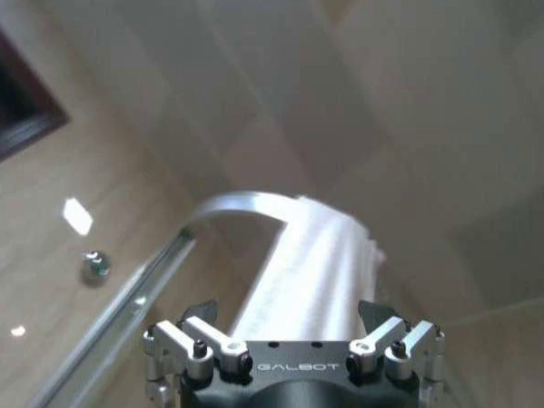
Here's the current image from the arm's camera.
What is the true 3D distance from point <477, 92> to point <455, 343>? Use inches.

approx. 26.0in

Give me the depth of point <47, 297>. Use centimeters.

approx. 94.7cm

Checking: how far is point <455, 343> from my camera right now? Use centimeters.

approx. 102.3cm

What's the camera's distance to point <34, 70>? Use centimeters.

approx. 116.6cm

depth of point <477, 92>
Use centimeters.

approx. 73.1cm

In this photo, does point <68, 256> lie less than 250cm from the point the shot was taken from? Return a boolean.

true

